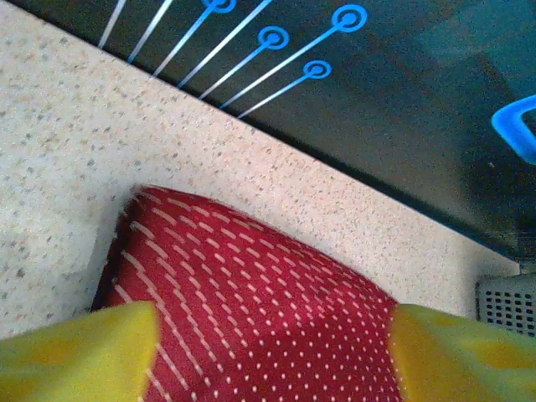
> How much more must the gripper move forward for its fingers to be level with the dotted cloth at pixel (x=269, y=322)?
0.10 m
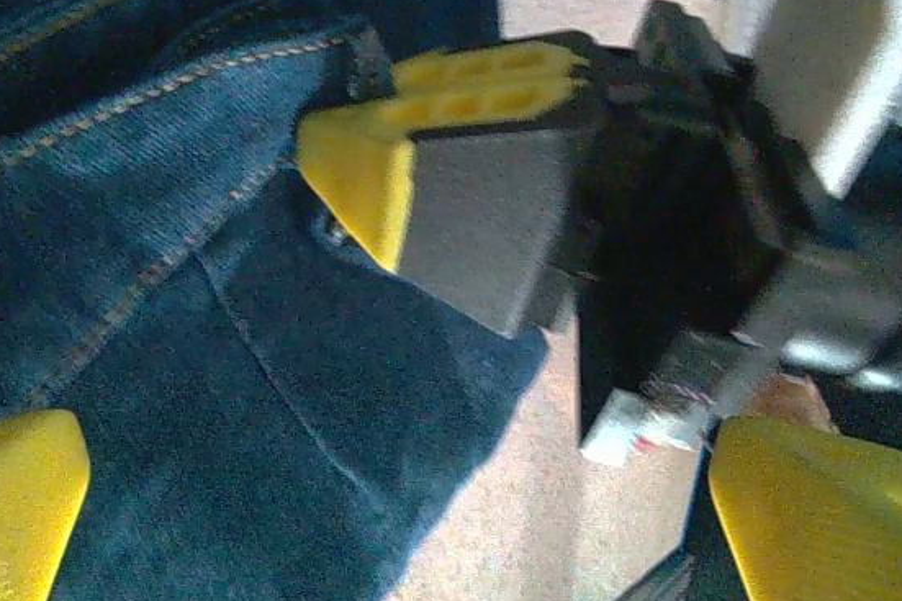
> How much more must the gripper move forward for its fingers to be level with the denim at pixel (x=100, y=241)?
0.05 m
